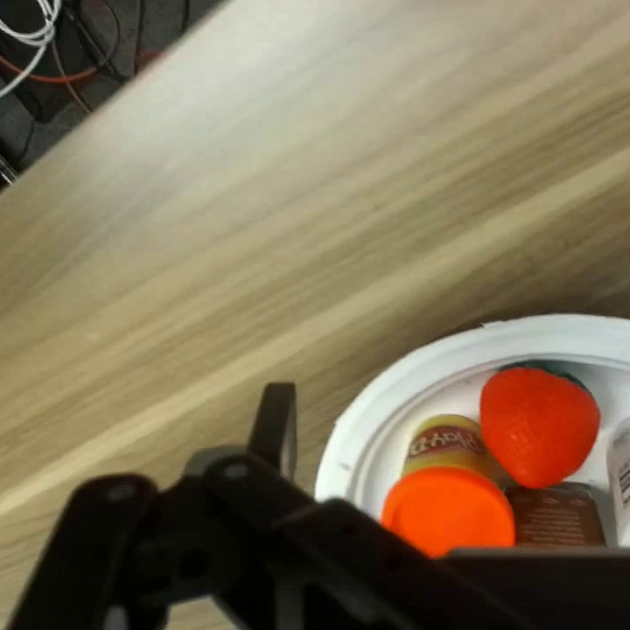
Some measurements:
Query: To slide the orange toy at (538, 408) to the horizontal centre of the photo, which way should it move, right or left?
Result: left
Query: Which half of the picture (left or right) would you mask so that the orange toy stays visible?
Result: left
